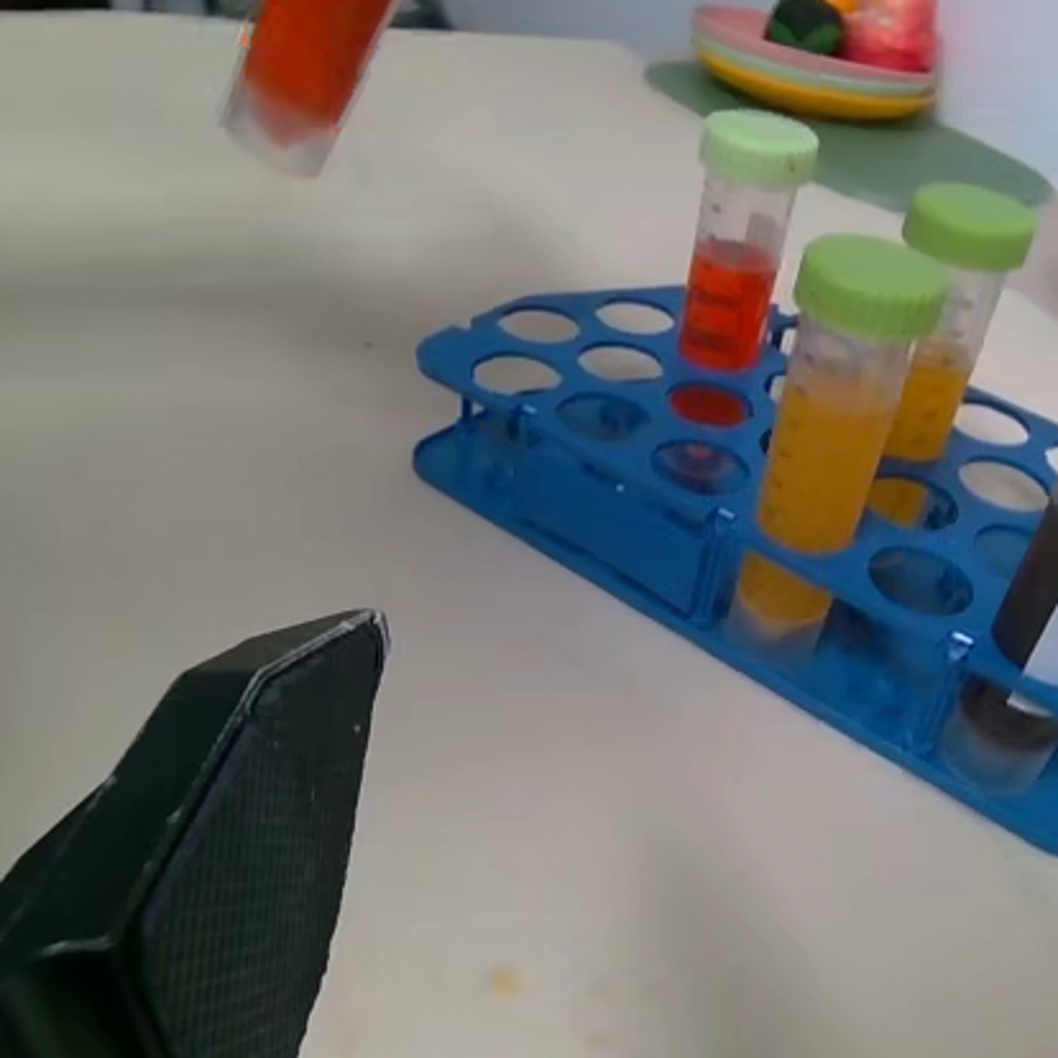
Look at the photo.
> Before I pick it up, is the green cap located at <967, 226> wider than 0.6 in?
yes
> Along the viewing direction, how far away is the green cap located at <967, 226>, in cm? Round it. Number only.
26
